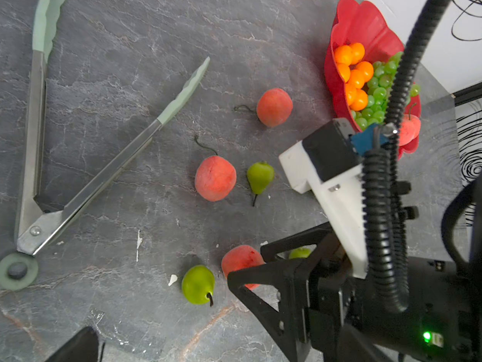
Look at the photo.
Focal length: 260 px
Seen from the wrist camera, is moving the green pear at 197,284 toward the orange ball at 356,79 a move to the right or to the left? Answer: right
Which way must the red flower-shaped fruit bowl at 359,25 move to reach the green pear, left or right? Answer: left
to bring the orange ball to the green pear, closer to camera or farther from camera? Answer: closer
